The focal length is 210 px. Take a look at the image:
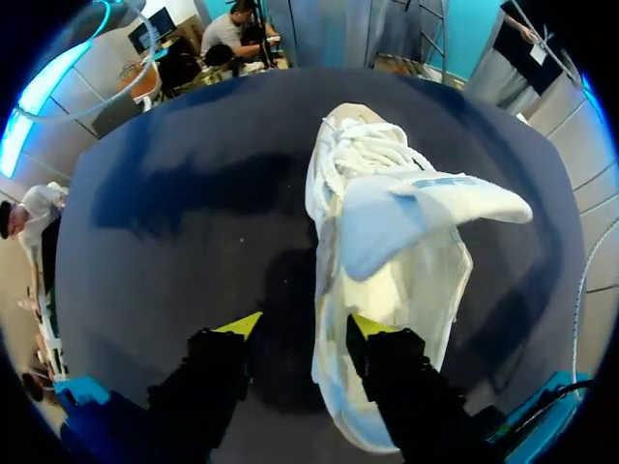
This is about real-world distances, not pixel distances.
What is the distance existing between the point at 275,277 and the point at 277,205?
0.075m

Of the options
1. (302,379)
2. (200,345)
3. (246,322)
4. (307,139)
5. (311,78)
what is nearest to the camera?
(200,345)

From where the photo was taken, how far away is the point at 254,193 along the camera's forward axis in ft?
0.713

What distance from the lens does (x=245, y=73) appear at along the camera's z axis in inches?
52.18

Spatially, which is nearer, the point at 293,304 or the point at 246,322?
the point at 246,322

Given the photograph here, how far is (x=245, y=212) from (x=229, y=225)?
0.075 ft

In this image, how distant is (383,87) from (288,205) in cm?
25.4

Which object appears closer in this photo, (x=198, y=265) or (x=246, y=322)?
(x=246, y=322)

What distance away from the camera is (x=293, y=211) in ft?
0.686

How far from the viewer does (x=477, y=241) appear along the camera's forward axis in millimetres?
186

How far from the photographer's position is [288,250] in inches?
7.90

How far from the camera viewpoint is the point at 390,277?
0.147m

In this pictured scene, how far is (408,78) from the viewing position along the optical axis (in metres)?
0.253

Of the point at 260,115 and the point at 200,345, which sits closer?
the point at 200,345

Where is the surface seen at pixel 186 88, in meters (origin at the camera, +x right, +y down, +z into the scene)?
(-1.275, -1.558, 1.432)

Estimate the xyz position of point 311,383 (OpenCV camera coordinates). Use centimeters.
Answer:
(0.4, 14.8, 16.8)

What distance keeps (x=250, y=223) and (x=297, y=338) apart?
0.415ft

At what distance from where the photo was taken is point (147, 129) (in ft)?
0.905

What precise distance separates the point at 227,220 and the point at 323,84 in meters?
0.250

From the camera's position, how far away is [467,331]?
0.164 metres

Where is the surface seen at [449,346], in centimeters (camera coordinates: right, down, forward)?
(15.8, 12.2, 16.3)

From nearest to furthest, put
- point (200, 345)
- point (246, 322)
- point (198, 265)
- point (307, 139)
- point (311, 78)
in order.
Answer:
point (200, 345) → point (246, 322) → point (198, 265) → point (307, 139) → point (311, 78)

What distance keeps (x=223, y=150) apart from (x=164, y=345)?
0.268 metres
